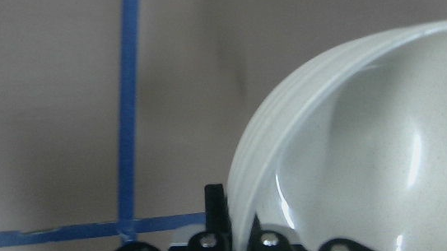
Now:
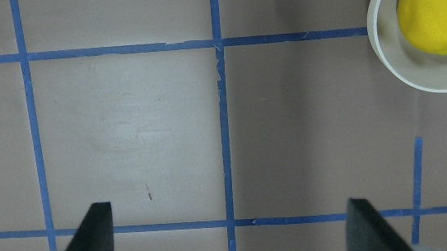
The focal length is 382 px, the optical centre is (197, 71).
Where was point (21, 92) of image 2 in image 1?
out of view
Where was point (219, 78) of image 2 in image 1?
out of view
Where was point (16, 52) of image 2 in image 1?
out of view
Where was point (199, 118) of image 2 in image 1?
out of view
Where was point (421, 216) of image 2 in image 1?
out of view
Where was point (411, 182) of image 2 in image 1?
out of view
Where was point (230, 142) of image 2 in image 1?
out of view
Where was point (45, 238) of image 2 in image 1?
out of view
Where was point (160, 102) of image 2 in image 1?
out of view
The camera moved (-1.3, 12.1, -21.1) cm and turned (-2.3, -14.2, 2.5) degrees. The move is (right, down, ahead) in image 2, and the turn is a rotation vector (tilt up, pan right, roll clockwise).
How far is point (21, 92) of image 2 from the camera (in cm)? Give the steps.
Same point in image 1: out of view, so can't triangulate
Depth ≈ 47.8 cm
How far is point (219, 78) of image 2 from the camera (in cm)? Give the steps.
Same point in image 1: out of view, so can't triangulate
Depth ≈ 46.8 cm
